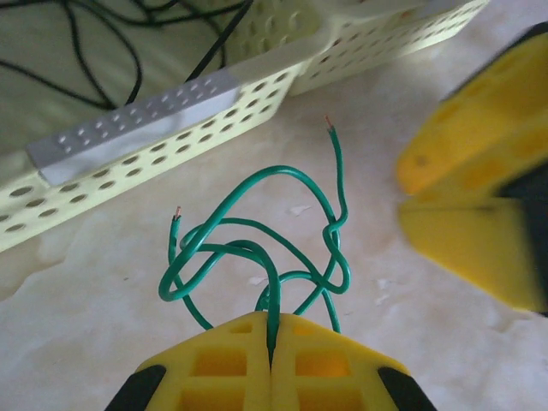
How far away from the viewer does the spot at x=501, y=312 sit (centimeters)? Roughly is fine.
23
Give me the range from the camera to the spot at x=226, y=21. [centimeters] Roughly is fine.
23
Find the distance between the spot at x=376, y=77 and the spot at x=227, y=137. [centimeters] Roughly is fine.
14
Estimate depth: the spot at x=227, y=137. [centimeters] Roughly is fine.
21
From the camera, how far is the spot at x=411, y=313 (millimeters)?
213
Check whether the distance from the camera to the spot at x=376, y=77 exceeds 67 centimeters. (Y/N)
N
